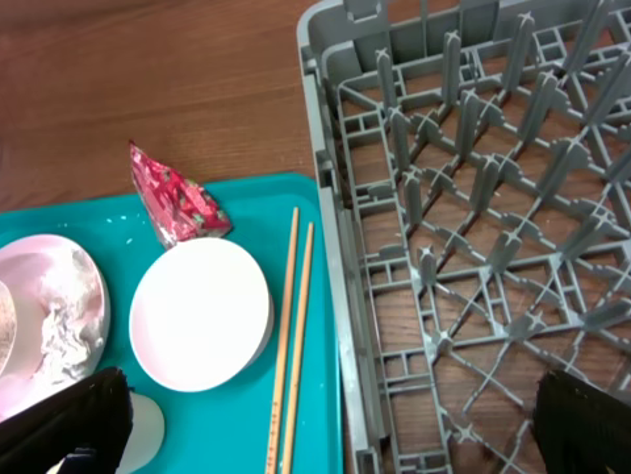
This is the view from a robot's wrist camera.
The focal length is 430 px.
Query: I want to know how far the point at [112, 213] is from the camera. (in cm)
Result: 45.1
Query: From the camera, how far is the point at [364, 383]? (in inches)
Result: 10.0
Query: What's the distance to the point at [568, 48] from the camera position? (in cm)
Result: 37.3
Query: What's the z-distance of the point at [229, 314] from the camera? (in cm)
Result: 37.1
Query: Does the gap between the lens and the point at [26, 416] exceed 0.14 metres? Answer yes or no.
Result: no
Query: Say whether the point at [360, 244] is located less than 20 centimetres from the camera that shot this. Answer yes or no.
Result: no
